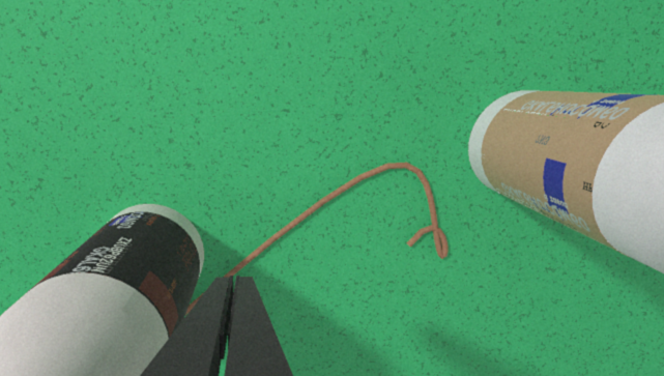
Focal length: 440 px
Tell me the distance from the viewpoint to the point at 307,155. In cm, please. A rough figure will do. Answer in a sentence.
The depth is 24cm.
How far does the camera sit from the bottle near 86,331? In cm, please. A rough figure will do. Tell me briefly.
Looks like 13cm.
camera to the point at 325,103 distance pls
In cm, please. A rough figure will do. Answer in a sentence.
I'd estimate 23cm.
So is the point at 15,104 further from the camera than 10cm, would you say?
yes
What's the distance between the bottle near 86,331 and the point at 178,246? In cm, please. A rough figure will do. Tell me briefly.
About 8cm apart.
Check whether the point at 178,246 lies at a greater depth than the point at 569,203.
yes
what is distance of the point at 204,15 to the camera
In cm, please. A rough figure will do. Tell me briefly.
About 22cm.
